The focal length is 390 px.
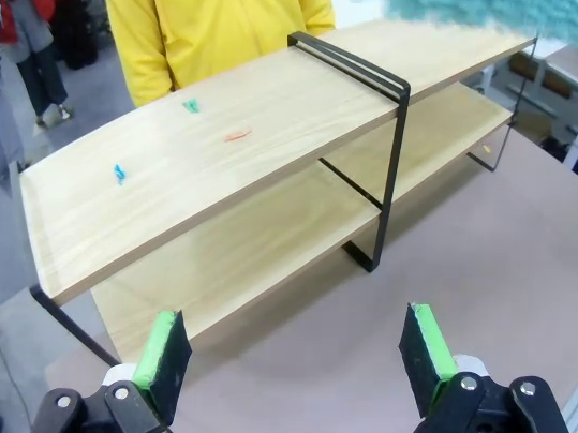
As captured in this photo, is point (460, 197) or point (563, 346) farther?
point (460, 197)

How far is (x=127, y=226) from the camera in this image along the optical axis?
31.6 centimetres

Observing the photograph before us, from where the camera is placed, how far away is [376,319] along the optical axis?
0.606m

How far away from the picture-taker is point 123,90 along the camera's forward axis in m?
2.869

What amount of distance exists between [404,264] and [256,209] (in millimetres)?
291

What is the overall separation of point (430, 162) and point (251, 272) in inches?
13.37

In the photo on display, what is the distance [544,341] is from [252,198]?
1.805 ft

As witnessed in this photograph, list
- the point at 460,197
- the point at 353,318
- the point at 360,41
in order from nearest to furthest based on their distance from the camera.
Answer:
the point at 360,41 → the point at 353,318 → the point at 460,197

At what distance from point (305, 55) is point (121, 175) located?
28.9cm

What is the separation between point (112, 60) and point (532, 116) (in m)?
3.612

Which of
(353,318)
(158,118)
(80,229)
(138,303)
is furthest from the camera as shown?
(353,318)

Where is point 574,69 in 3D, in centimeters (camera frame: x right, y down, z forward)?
(125.9, -64.8, 129.8)

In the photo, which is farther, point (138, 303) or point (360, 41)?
point (360, 41)

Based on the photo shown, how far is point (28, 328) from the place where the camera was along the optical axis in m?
1.528

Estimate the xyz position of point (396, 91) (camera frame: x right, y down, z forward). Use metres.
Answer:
(0.118, -0.137, 0.402)

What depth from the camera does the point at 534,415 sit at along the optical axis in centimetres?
7.6

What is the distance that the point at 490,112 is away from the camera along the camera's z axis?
687mm

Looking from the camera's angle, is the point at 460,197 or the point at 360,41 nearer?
the point at 360,41

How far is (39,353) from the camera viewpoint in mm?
1449

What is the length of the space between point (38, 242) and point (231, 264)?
9.96 inches

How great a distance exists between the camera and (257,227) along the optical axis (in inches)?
21.28

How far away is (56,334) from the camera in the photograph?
1.516m

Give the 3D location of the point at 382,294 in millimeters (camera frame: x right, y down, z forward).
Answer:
(157, 131, 636)
